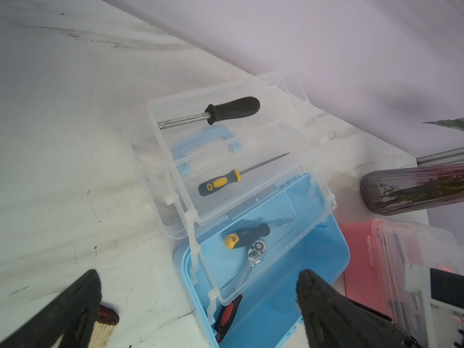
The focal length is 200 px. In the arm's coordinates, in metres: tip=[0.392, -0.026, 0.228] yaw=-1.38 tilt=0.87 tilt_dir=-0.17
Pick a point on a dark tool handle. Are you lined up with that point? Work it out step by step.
Dark tool handle: pixel (227, 315)
Going straight down, the gripper lands at: (145, 255)
Error right in the image ≈ 0.125 m
Error up in the image ≈ -0.082 m
Image right, in the arm's axes = (cos(yaw), sin(yaw)) = (cos(-1.38), sin(-1.38)) = (0.190, -0.982)
Image up, in the arm's axes = (-sin(yaw), cos(yaw)) = (0.982, 0.190)
Move = error right × image right + error up × image up = 0.125 × (0.190, -0.982) + (-0.082) × (0.982, 0.190) = (-0.057, -0.138) m
Goal = tip + move = (0.392, -0.026) + (-0.057, -0.138) = (0.335, -0.164) m
Length of the move = √((-0.057)² + (-0.138)²) = 0.149 m
Lined up (within 0.02 m)? 0.149 ≥ 0.02, so no
